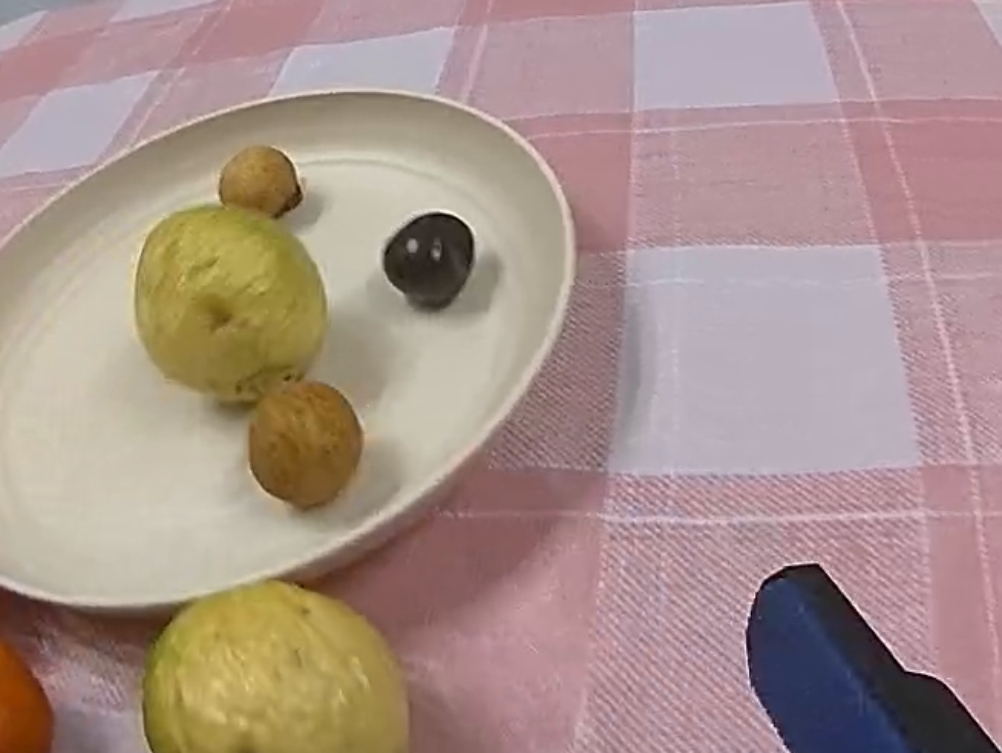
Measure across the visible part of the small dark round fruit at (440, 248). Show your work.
Physical span ≈ 2.5 cm
Edge pixels: (399, 291), (465, 224)
Span in pixels = √((465 - 399)² + (291 - 224)²) = 94 px
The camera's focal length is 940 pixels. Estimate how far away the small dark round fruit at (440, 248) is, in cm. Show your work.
Distance from the camera = focal length × physical span / span in pixels = 940 × 2.5 / 94 = 25.0 cm
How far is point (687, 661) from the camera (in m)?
0.168
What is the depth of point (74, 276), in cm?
31.2
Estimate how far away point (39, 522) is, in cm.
23.7
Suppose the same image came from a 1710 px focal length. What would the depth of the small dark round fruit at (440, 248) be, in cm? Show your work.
Distance from the camera = focal length × physical span / span in pixels = 1710 × 2.5 / 94 = 45.5 cm
